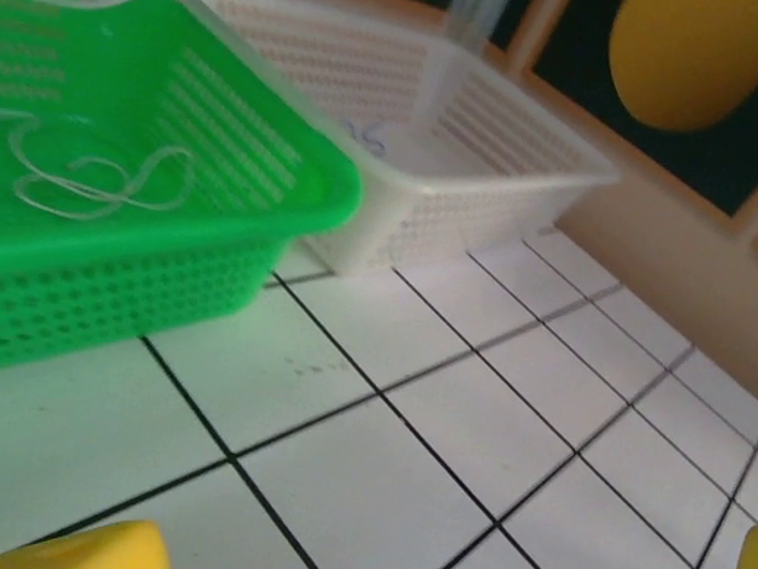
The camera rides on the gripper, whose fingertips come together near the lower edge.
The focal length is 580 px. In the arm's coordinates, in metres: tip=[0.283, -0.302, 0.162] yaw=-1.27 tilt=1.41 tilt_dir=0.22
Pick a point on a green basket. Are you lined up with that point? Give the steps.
Green basket: pixel (122, 82)
Going straight down, the gripper lands: below the picture
Gap right in the picture ≈ -0.190 m
Gap up in the picture ≈ 0.350 m
Picture right, in the arm's axes = (cos(yaw), sin(yaw)) = (cos(-1.27), sin(-1.27)) = (0.296, -0.955)
Picture up, in the arm's axes = (-sin(yaw), cos(yaw)) = (0.955, 0.296)
Move = gap right * picture right + gap up * picture up = -0.190 * (0.296, -0.955) + 0.350 * (0.955, 0.296) = (0.278, 0.285) m
Goal = tip + move = (0.283, -0.302) + (0.278, 0.285) = (0.561, -0.017) m
Distance to move = sqrt(0.278^2 + 0.285^2) = 0.398 m
Lined up (within 0.02 m)? 0.398 >= 0.02, so no
